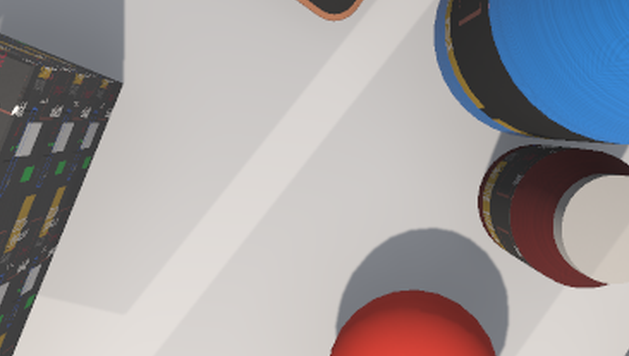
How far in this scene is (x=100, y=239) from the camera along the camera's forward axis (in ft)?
1.680

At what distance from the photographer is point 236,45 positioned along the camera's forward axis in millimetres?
510

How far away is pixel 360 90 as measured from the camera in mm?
511

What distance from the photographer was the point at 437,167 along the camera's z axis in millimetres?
512

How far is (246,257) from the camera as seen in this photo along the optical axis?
0.513m
